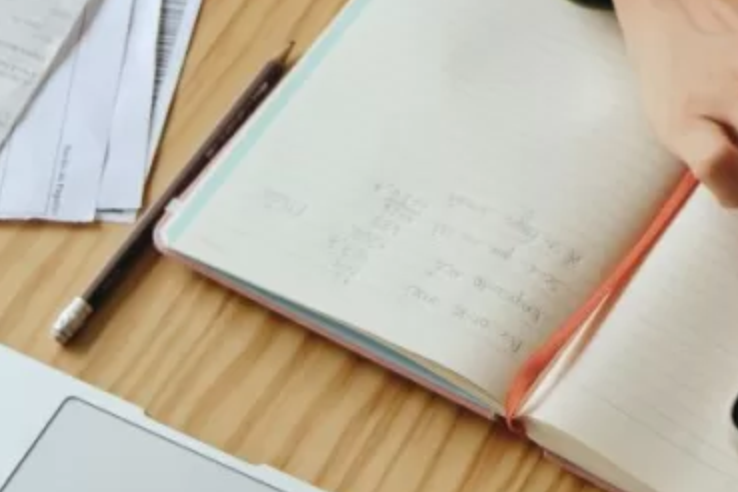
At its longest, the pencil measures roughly 14.7 centimeters.
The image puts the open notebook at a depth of 103.9 centimeters.
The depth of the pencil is 106.8 centimeters.
